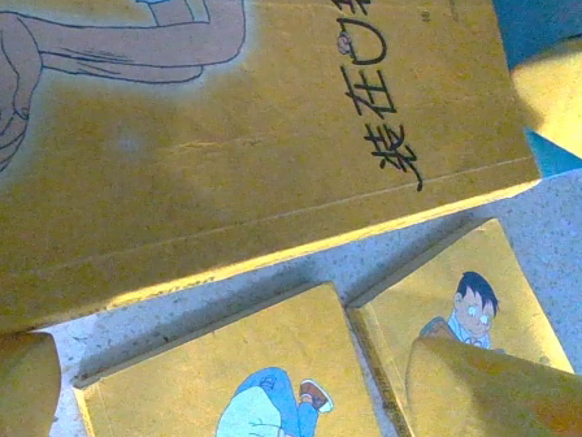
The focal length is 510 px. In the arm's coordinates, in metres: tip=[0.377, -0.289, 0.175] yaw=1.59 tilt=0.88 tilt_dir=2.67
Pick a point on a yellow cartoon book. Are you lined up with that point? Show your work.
Yellow cartoon book: at (257, 405)
Going straight down, the gripper lands at: (223, 362)
Error right in the picture ~ 0.096 m
Error up in the picture ~ -0.033 m
Picture right, in the arm's axes = (cos(yaw), sin(yaw)) = (cos(1.59), sin(1.59)) = (-0.019, 1.000)
Picture up, in the arm's axes = (-sin(yaw), cos(yaw)) = (-1.000, -0.019)
Move = error right * picture right + error up * picture up = 0.096 * (-0.019, 1.000) + (-0.033) * (-1.000, -0.019) = (0.031, 0.097) m
Target = tip + move = (0.377, -0.289) + (0.031, 0.097) = (0.408, -0.192) m
Distance to move = sqrt(0.031**2 + 0.097**2) = 0.102 m
Lined up (within 0.02 m)? 0.102 >= 0.02, so no
